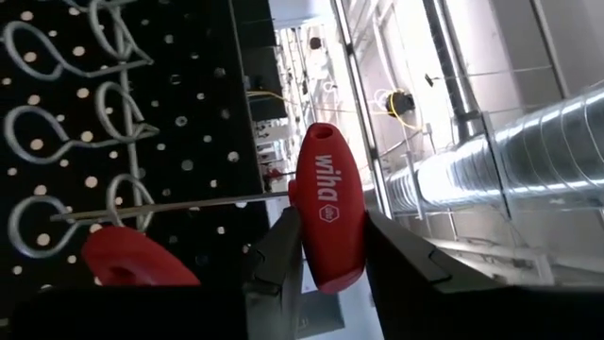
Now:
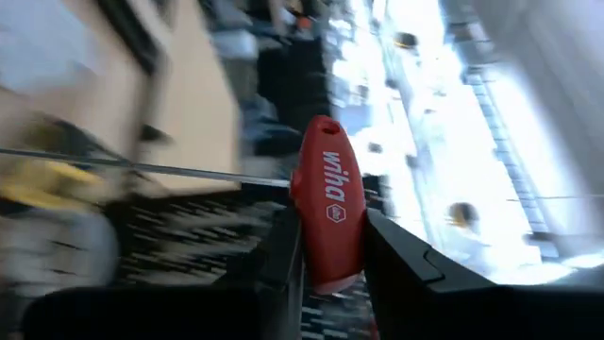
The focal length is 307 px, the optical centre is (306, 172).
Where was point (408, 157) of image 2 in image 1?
[344, 48]
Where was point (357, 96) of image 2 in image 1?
out of view
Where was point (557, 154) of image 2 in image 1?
[489, 35]
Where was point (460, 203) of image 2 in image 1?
[394, 95]
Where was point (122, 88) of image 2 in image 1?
out of view
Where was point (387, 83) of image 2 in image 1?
out of view
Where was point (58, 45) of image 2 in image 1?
out of view
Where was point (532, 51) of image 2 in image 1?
out of view
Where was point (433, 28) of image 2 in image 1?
out of view
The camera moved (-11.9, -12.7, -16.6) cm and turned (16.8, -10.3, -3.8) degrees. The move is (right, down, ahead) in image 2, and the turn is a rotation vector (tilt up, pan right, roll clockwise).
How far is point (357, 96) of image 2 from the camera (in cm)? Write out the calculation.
Same point in image 1: out of view, so can't triangulate
Depth by eye ≈ 401.0 cm
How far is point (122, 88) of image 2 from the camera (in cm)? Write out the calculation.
Same point in image 1: out of view, so can't triangulate
Depth by eye ≈ 55.9 cm
